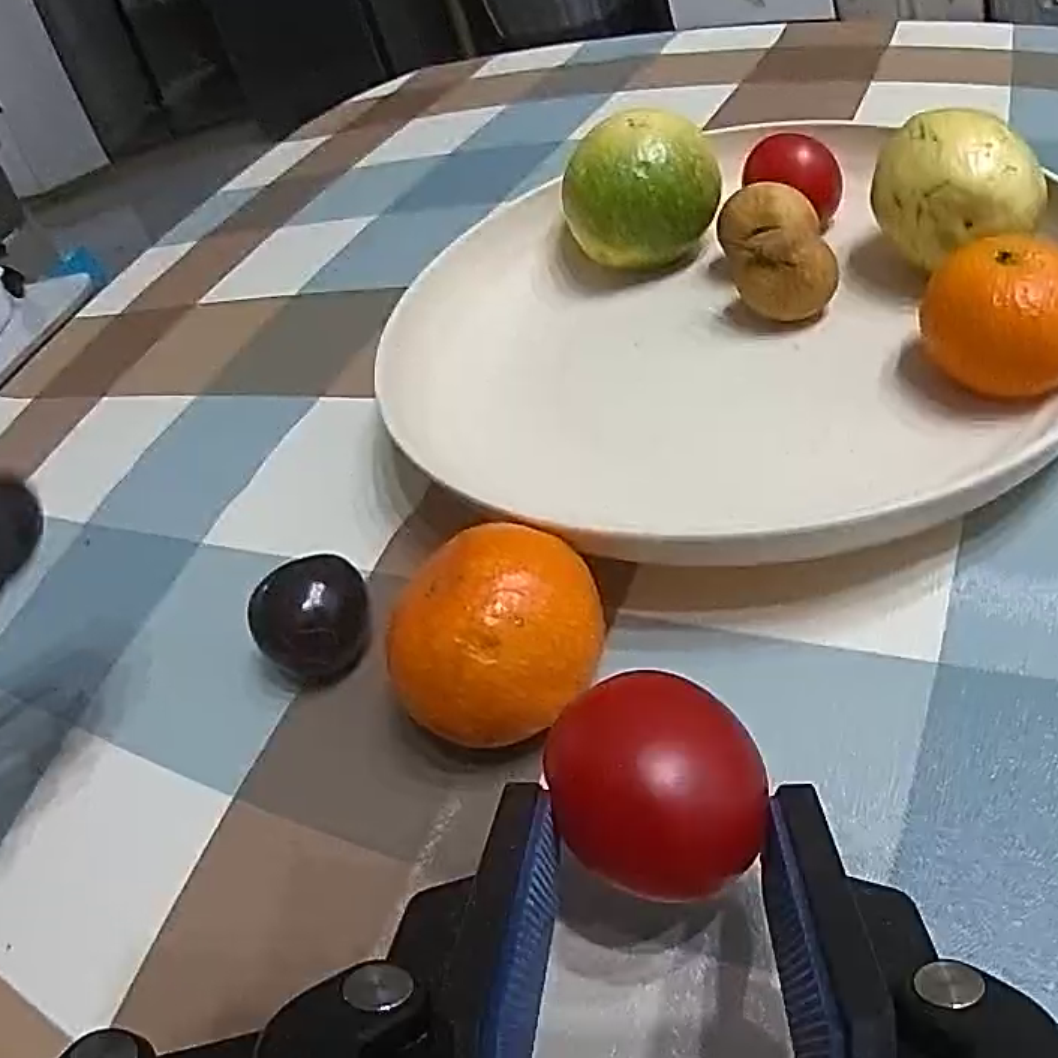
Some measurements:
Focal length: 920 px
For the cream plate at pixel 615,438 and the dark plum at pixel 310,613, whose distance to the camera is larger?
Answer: cream plate
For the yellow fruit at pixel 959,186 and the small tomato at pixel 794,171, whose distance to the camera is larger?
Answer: small tomato
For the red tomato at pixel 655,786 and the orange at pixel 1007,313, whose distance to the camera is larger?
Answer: orange
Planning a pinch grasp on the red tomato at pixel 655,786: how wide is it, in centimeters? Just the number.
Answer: 3.2
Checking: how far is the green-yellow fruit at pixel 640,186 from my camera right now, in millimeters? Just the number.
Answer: 243
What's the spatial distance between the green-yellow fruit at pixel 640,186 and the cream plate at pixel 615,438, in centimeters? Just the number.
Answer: 8.0
